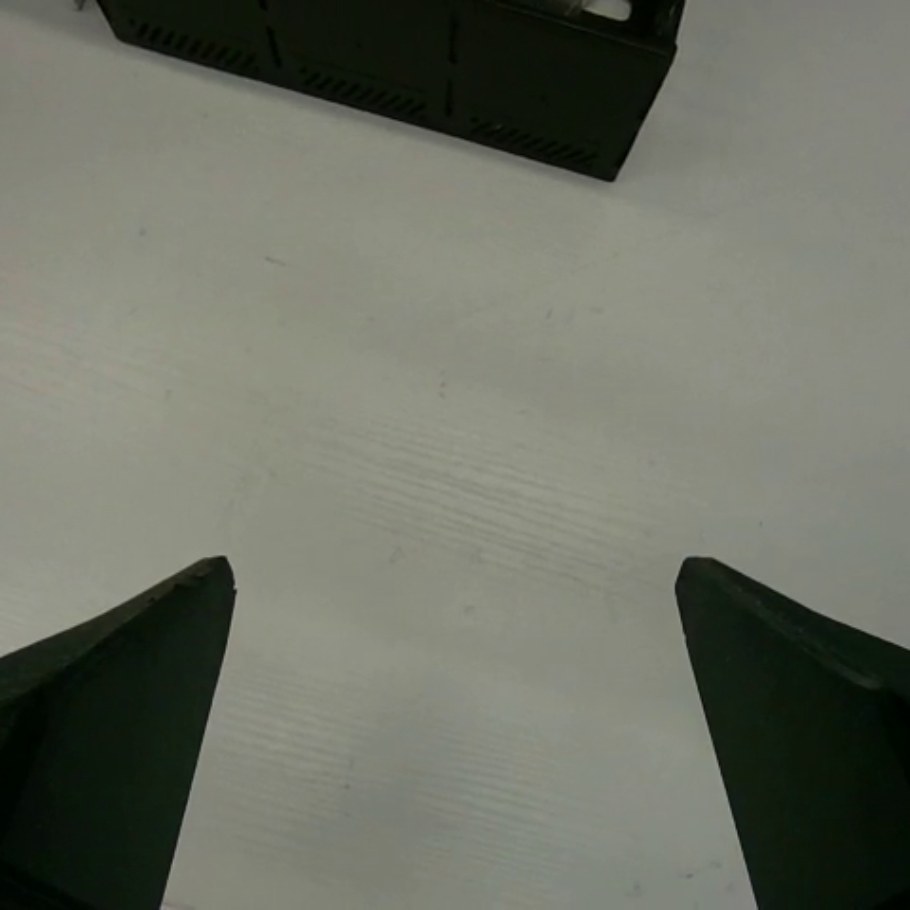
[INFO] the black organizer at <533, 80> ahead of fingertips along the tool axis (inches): 9.1
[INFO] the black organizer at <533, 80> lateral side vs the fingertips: right
